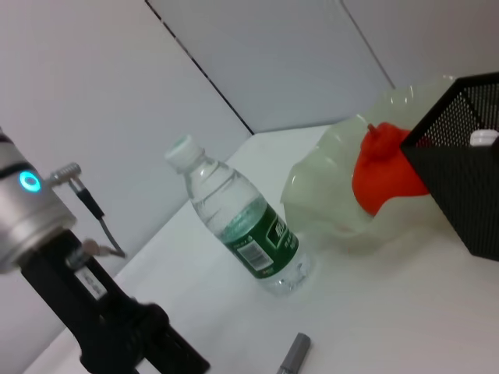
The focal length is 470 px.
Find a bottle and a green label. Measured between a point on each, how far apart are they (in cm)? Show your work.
Bottle: at (229, 206), depth ≈ 42.7 cm
Green label: at (267, 248), depth ≈ 44.1 cm
Offset in the image plane ≈ 5.4 cm
Depth offset = 44.1 − 42.7 = 1.4 cm
Straight-line distance = √(offset in the image plane² + depth offset²) = √(5.4² + 1.4²) = 5.6 cm
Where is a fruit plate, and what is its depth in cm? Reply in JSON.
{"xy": [317, 198], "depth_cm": 50.3}
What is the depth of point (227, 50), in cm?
77.7
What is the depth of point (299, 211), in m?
0.47
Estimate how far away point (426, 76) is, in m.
0.53
